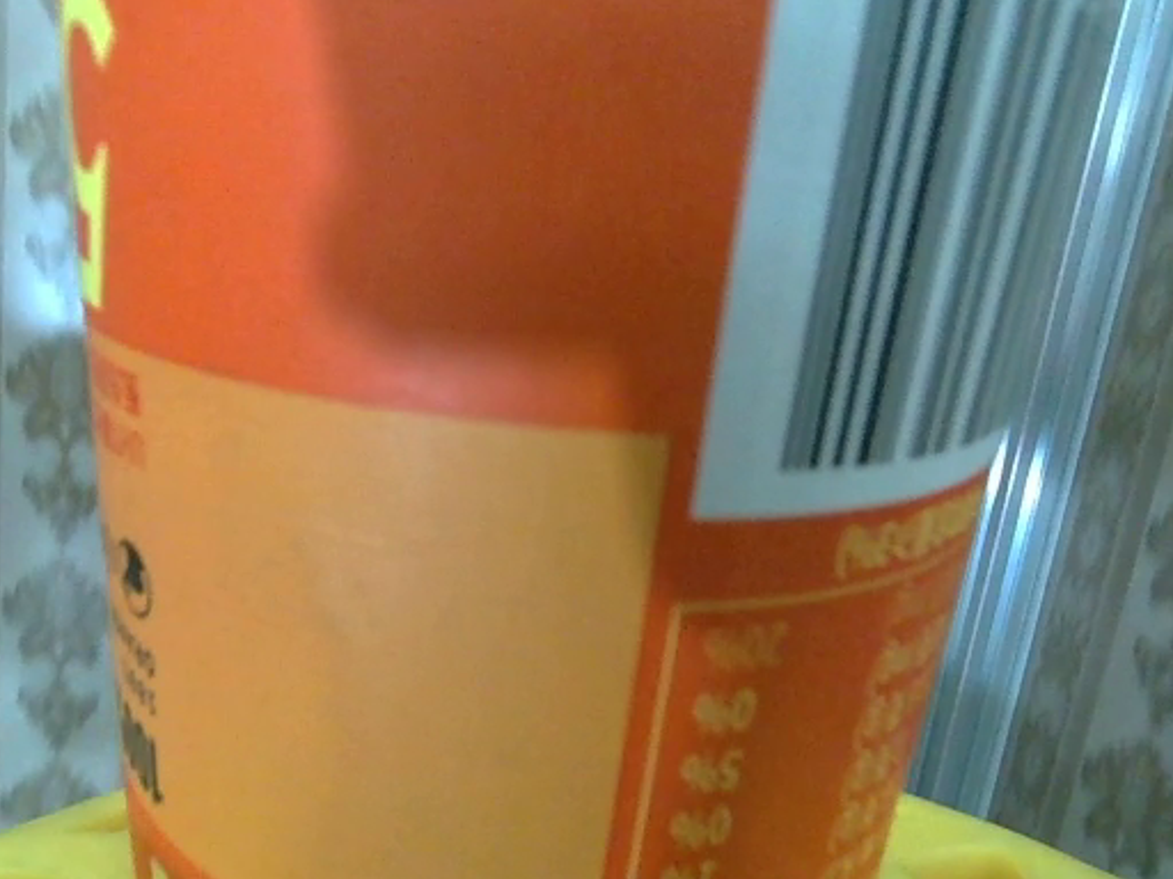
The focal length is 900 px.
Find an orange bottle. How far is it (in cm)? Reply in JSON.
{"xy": [521, 680], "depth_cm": 4.3}
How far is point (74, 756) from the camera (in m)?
0.555
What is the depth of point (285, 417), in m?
0.042
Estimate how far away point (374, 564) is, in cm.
4.3
